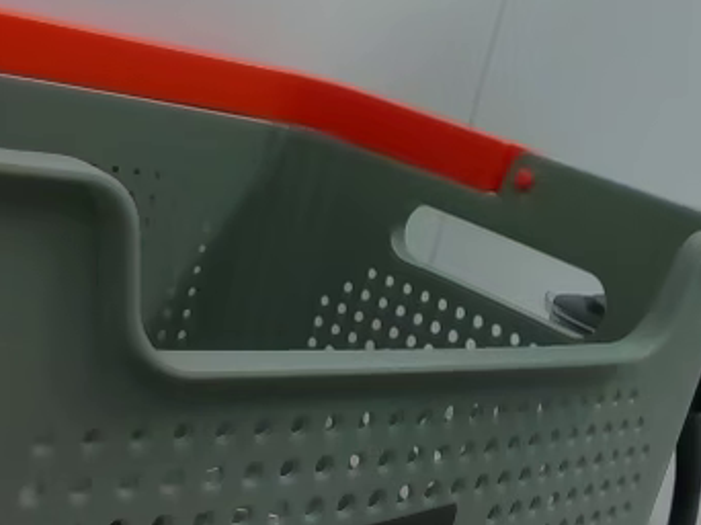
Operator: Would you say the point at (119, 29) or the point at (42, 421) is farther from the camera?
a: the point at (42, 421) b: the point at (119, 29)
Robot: b
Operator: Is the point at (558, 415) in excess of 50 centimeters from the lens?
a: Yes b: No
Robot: b
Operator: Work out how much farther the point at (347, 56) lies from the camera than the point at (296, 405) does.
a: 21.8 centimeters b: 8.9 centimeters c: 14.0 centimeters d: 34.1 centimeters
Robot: d
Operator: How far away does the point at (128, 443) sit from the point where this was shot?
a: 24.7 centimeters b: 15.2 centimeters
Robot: a
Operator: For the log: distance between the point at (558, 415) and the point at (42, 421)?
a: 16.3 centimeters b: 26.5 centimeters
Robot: a
